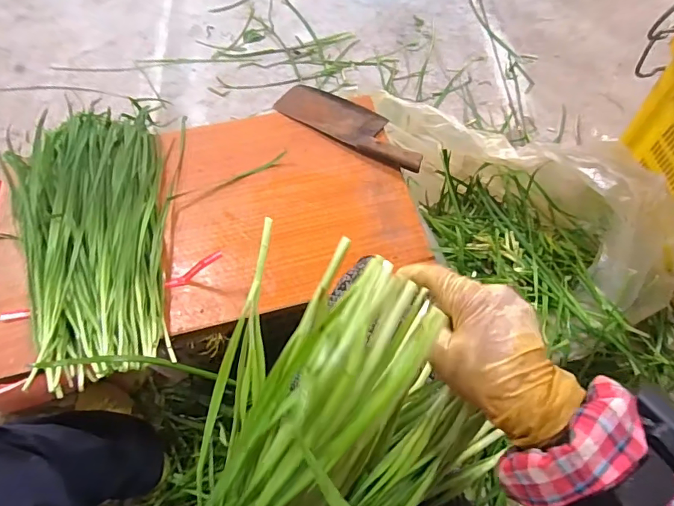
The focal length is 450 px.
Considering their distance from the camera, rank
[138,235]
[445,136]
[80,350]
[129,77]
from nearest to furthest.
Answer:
[80,350], [138,235], [445,136], [129,77]

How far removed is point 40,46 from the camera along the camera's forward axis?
138.8 centimetres

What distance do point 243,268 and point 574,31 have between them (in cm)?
139.3

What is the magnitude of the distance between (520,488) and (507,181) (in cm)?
78.3

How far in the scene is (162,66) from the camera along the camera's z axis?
131.4 cm

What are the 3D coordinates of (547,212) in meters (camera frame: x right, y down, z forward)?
(0.463, -0.088, 0.953)

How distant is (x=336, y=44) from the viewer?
54.06 inches

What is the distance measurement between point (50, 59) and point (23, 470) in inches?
49.52

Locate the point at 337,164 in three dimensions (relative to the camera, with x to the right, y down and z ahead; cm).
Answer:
(0.4, -14.4, 74.5)

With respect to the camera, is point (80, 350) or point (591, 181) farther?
point (591, 181)

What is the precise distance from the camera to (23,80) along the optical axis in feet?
4.149

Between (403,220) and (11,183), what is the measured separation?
1.923 feet

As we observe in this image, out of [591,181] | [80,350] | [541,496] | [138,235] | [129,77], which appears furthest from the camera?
[129,77]

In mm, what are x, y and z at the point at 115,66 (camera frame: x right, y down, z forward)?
(-609, -515, 1314)

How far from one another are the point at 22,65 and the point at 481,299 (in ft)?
4.864

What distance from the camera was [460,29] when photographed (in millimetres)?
1400

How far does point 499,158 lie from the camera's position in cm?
83.9

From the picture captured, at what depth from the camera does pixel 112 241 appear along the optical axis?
2.093 feet

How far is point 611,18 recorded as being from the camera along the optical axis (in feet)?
4.752

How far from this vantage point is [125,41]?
1.380 metres

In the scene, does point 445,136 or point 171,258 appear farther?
point 445,136

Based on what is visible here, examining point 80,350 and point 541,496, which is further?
point 80,350

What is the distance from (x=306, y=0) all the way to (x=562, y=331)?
1.306m
